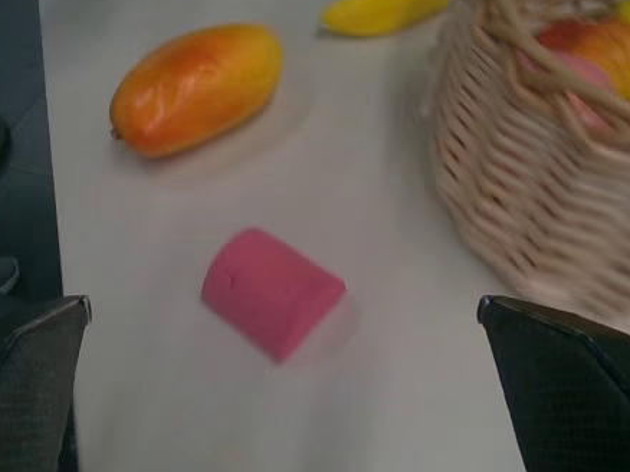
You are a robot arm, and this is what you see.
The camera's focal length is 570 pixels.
[request] With x counting up from the image's left edge, would assigning the mango's x to the yellow banana by mistake give an x that is too large or too small?
[reply] Too small
[request] Excluding the object nearer the left edge of the view, which one remains, the mango or the yellow banana?
[reply] The yellow banana
